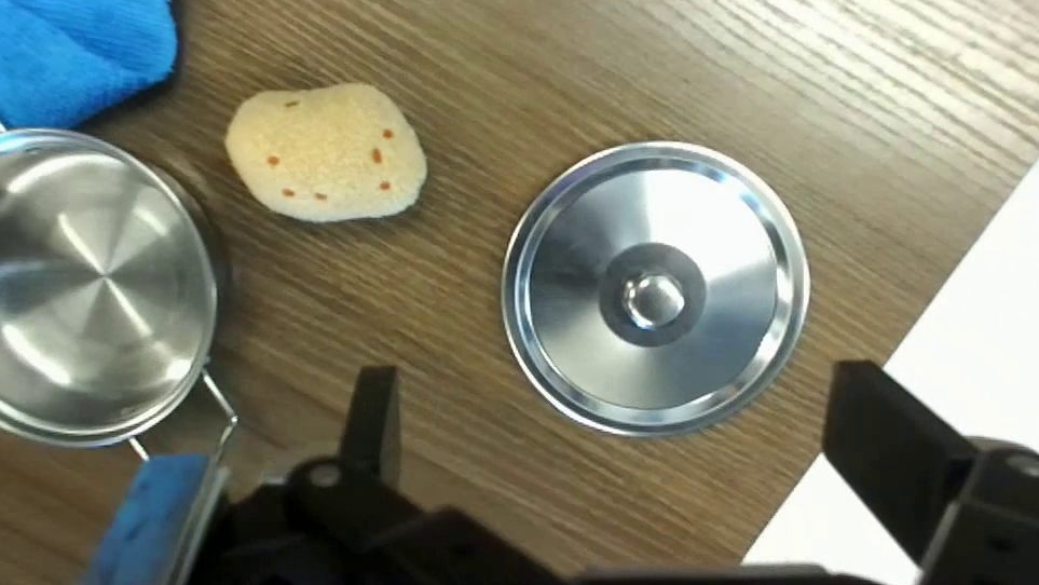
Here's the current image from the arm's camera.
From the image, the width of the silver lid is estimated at 10 cm.
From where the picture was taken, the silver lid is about 27 cm away.
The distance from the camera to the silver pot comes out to 27 cm.
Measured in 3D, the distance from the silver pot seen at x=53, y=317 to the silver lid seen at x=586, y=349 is 18 cm.
